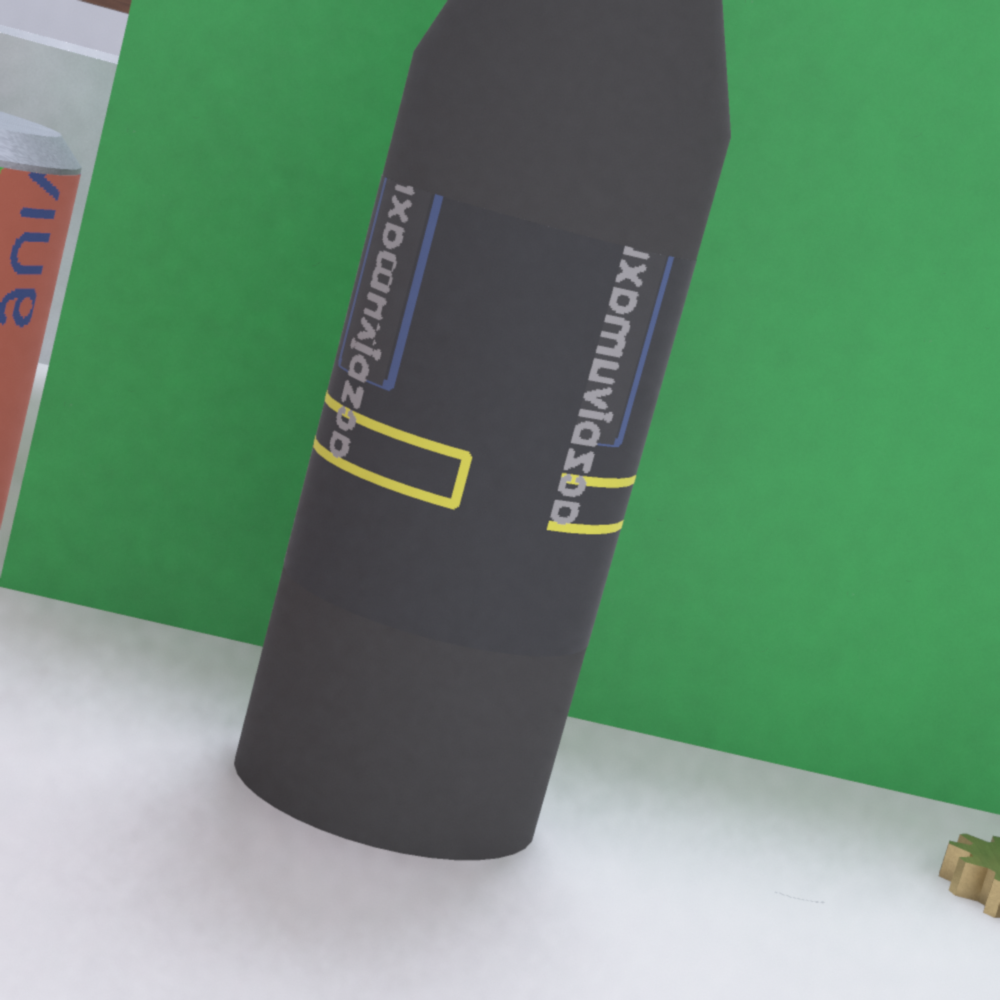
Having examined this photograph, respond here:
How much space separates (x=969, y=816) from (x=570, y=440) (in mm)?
190

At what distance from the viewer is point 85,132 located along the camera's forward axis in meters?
0.750

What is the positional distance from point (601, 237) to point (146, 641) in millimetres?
161

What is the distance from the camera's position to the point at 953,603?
48.9 cm

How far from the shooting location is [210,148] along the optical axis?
450mm

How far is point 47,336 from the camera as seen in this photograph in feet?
2.512

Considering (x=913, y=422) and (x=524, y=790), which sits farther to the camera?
(x=913, y=422)

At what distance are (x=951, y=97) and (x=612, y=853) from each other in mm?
191

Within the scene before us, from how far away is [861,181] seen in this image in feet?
1.528

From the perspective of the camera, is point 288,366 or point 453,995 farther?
point 288,366

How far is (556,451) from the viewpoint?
357 millimetres

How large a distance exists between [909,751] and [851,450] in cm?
7.7

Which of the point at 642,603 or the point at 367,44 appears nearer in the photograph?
the point at 367,44

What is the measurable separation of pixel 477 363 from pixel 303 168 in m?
0.120

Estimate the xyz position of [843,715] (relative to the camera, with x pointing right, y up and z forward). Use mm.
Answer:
(83, -52, 492)

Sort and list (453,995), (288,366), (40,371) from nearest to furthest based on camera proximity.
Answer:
(453,995), (288,366), (40,371)

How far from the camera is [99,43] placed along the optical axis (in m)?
4.485

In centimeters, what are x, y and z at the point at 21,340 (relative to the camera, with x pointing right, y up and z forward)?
(-7.3, 2.4, 31.0)

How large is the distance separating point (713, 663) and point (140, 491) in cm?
14.0

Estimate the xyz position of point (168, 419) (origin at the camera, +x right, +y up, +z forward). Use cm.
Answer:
(-7.5, 1.8, 46.1)

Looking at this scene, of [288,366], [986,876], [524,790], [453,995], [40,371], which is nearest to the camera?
[453,995]

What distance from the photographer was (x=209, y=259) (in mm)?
455

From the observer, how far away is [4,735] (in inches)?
14.67
